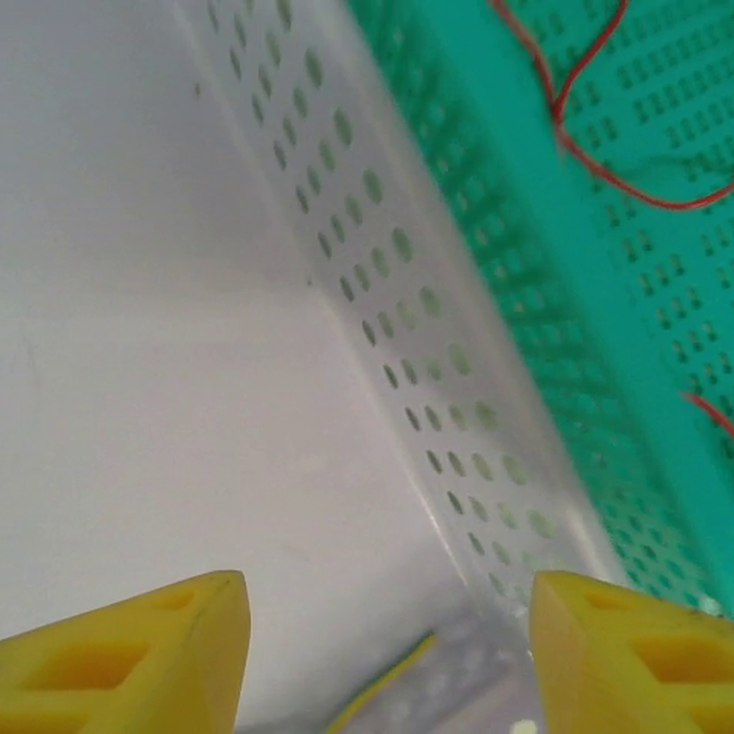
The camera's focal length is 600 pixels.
Q1. What is the lavender basket seen at [402, 306]'s position relative to the fingertips, in the tool frame (inches)? No need to be exact.
A1. 0 in to the right; 1 in up; 3 in forward

